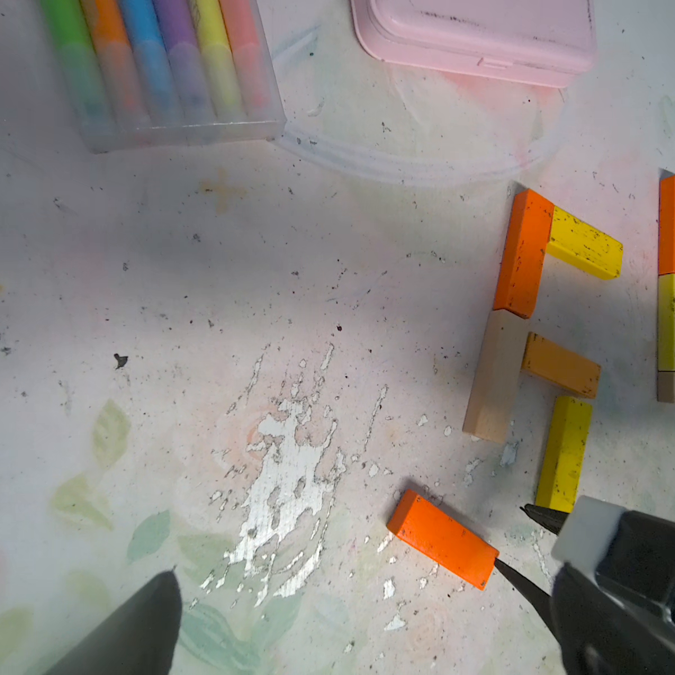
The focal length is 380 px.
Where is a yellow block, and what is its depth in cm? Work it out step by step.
Pixel: (578, 244)
Opposite edges: (573, 265), (594, 228)
Apparent size = sqrt((594 - 573)**2 + (265 - 228)**2) = 43 px
Real size ~ 3.6 cm
Distance = focal length * real size / apparent size = 380 * 3.6 / 43 = 31.8 cm
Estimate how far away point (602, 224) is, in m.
0.341
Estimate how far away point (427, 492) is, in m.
0.266
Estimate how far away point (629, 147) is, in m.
0.356
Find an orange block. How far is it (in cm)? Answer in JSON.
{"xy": [424, 528], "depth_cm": 24.9}
